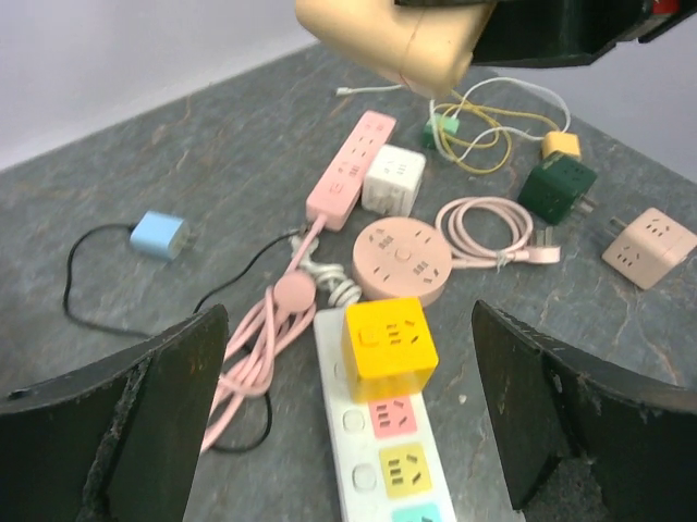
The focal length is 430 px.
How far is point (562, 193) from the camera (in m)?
0.468
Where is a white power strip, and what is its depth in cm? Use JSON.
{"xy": [390, 477], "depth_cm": 31.0}
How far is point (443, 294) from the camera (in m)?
0.441
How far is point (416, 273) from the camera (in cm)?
41.9
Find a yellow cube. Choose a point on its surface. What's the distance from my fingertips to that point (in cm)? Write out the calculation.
Where the fingertips would meet: pixel (349, 315), depth ≈ 14.9 cm
Yellow cube: pixel (388, 348), depth ≈ 30.6 cm
Ahead = object depth - fingertip depth = 30.6 - 14.9 = 15.7 cm
Right of the fingertips ≈ 2.6 cm
Down from the fingertips ≈ 4.3 cm
Distance = sqrt(ahead^2 + right^2 + down^2) = sqrt(15.7^2 + 2.6^2 + 4.3^2) = 16.5 cm
